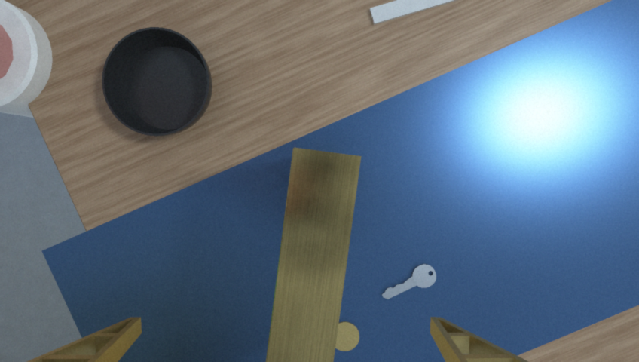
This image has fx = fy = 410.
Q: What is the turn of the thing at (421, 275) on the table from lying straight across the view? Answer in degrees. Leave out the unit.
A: 35
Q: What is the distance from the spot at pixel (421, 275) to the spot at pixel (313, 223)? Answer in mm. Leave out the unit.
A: 176
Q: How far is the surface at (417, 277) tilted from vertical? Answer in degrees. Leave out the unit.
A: 89
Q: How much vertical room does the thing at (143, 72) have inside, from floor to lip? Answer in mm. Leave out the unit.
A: 26
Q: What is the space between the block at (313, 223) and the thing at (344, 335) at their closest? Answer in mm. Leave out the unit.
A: 7
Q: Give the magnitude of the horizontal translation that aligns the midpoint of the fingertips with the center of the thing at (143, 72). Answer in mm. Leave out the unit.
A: 165
